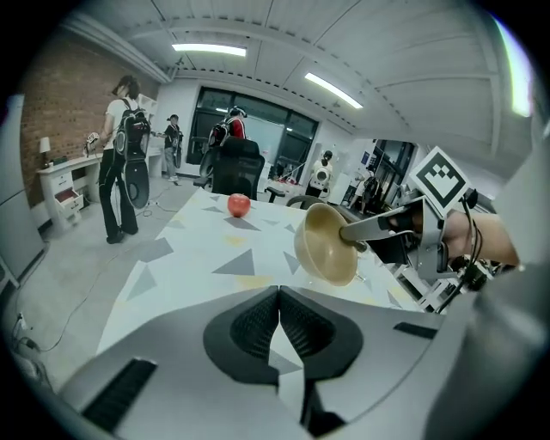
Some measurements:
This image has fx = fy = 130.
Tell me how far into the scene the surface at (197, 273) sits, measured from the camera. Report lengths in cm.
=> 20.5cm
What's the straight distance from the bowl at pixel (326, 247) over to the surface at (208, 278)? Report lengths in cm. Write 'N/A' for anything that's not in the picture.
=> 21.0cm
What distance separates the surface at (348, 210) from the camera? Report lengths in cm.
=> 372.4cm
